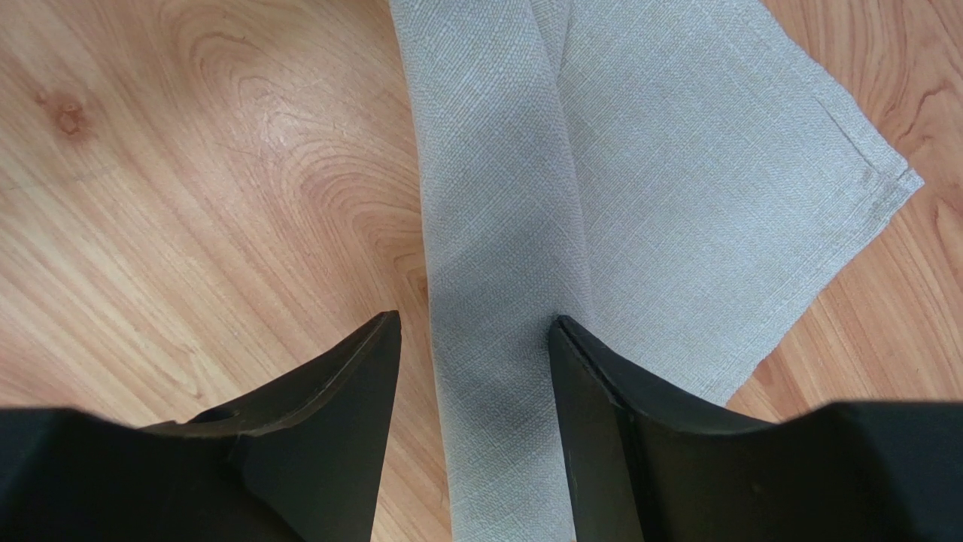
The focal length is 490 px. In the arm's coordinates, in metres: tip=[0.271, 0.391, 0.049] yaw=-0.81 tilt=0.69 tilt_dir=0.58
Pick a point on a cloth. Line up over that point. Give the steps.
Cloth: at (663, 175)
Where the gripper would land: (473, 324)
Error right in the image ~ 0.074 m
Error up in the image ~ 0.044 m
Image right, in the arm's axes = (cos(yaw), sin(yaw)) = (cos(-0.81), sin(-0.81)) = (0.689, -0.724)
Image up, in the arm's axes = (-sin(yaw), cos(yaw)) = (0.724, 0.689)
Move = error right * image right + error up * image up = 0.074 * (0.689, -0.724) + 0.044 * (0.724, 0.689) = (0.083, -0.023) m
Goal = tip + move = (0.271, 0.391) + (0.083, -0.023) = (0.354, 0.368) m
Distance to move = sqrt(0.083**2 + (-0.023)**2) = 0.086 m
Lined up already (within 0.02 m)? 0.086 >= 0.02, so no
